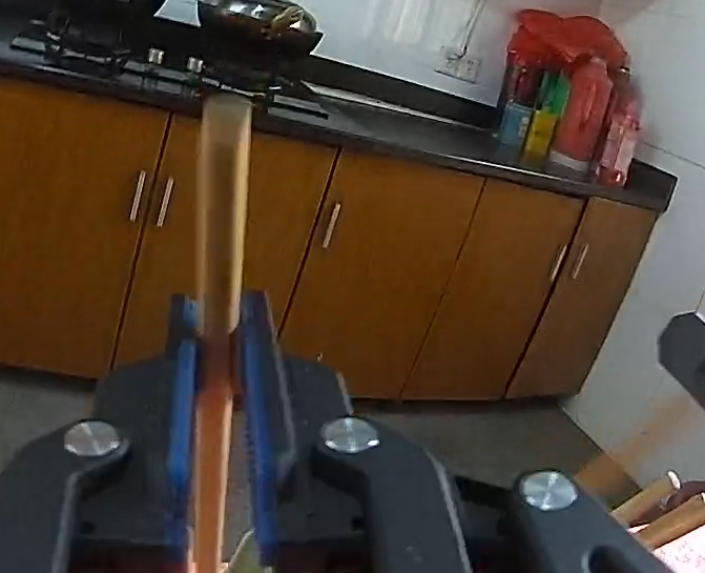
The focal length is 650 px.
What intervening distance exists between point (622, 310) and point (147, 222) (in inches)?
61.20

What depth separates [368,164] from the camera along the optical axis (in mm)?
1432

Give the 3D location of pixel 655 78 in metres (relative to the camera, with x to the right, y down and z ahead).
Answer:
(1.064, -0.639, 1.961)

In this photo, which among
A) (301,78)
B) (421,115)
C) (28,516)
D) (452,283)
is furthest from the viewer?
(421,115)

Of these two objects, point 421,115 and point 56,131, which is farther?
point 421,115

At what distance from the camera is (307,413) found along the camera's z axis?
0.300ft

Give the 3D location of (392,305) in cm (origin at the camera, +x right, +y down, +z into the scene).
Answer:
(10.2, 4.9, 164.7)

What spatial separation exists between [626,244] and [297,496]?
2.04 metres

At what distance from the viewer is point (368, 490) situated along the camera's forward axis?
0.250 feet

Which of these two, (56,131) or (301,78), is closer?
(56,131)

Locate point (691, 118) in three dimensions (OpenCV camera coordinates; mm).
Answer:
(1116, -467, 1831)

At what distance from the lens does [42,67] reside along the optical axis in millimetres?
1068

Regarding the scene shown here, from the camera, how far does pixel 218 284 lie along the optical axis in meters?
0.11

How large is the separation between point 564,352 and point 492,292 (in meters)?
0.45

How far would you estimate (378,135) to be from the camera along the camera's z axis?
1447mm

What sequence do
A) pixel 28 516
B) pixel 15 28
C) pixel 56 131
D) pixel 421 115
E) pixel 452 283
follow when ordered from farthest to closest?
pixel 421 115, pixel 452 283, pixel 15 28, pixel 56 131, pixel 28 516

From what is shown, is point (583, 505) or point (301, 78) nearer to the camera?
point (583, 505)

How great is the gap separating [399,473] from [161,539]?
2.9 centimetres

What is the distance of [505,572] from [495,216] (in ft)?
5.32

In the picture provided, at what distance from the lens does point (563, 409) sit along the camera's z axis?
7.274 ft

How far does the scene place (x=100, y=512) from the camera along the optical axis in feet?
0.23

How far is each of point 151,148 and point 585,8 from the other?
175.7 cm

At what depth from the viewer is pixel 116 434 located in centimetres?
7.8
